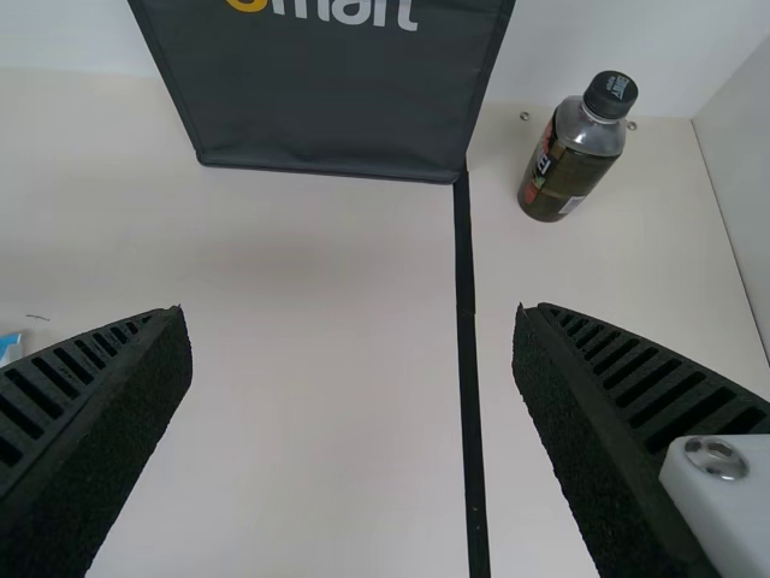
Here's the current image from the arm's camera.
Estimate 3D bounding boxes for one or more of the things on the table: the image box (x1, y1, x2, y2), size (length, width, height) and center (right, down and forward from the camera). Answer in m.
1. plastic bottle: [519, 71, 639, 222], [0.068, 0.050, 0.162], [0.182, -0.127, 0.463] m

